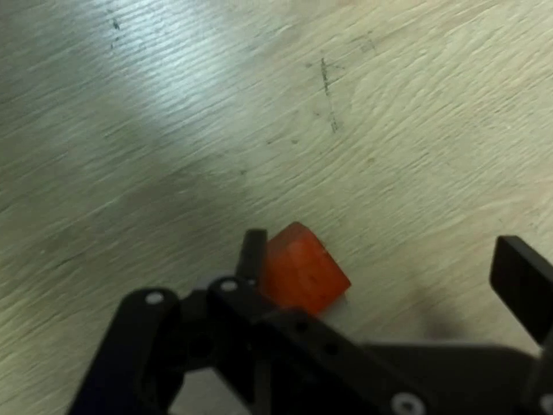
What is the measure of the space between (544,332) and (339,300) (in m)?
0.16

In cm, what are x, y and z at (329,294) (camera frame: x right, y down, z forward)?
(2.7, 4.4, 21.2)

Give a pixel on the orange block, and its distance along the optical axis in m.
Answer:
(308, 271), 0.209 m

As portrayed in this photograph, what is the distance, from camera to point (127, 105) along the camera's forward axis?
23.9 cm

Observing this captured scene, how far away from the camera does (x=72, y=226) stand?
0.24 meters

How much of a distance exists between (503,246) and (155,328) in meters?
0.12

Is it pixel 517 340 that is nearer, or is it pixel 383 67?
pixel 383 67

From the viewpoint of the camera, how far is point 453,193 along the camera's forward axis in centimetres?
27.9

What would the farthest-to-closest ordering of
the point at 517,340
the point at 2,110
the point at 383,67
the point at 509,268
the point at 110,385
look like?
the point at 517,340 > the point at 383,67 > the point at 2,110 > the point at 509,268 > the point at 110,385

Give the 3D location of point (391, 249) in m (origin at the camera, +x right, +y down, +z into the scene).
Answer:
(0.076, 0.028, 0.276)

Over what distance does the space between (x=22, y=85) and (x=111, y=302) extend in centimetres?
12.7

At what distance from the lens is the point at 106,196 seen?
241 mm

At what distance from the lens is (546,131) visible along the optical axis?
0.29m

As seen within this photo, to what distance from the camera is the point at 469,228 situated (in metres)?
0.28

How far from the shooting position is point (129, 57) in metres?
0.24

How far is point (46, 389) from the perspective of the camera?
245mm

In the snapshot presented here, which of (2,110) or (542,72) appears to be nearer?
(2,110)

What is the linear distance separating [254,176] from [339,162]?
0.178 ft
